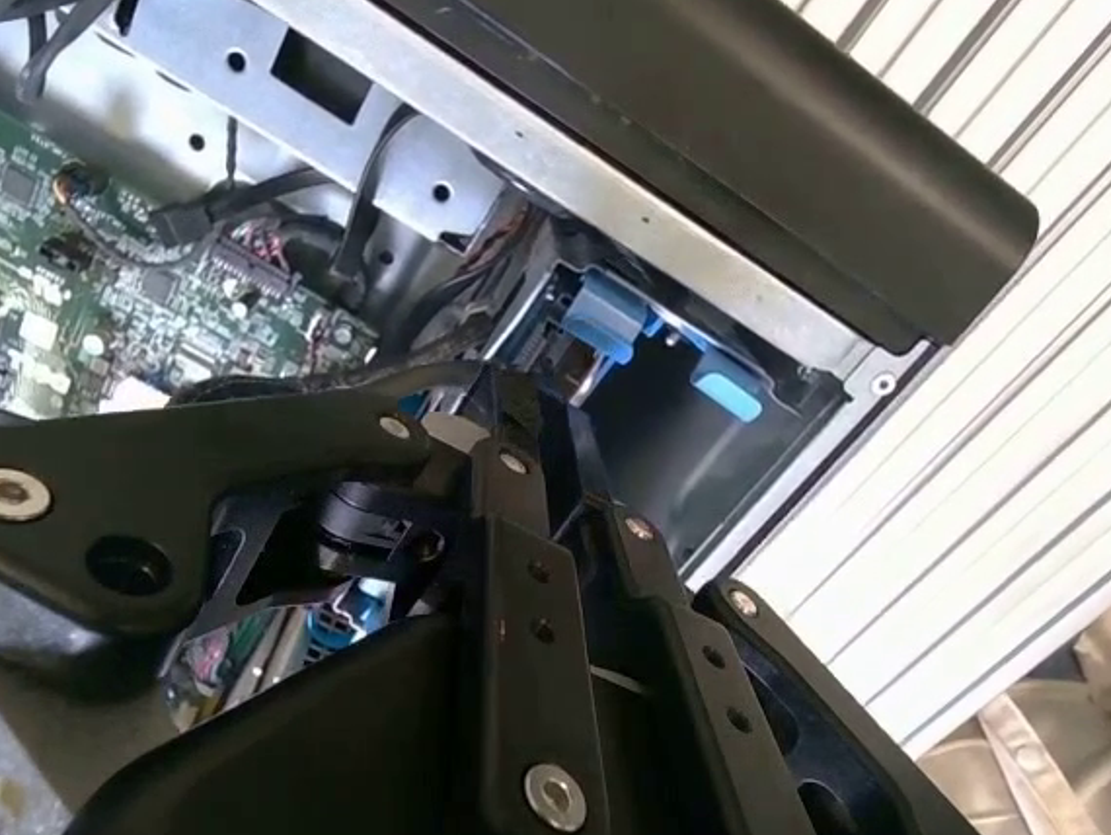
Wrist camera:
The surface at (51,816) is 274 mm above the work surface.
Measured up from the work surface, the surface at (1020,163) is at 0 mm.
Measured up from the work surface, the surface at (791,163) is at 165 mm.
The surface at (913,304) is 168 mm above the work surface.
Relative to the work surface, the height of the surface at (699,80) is 164 mm.
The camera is 313 mm above the work surface.
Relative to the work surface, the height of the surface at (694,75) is 164 mm.
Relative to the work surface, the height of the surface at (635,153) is 164 mm.
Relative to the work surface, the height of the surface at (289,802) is 272 mm.
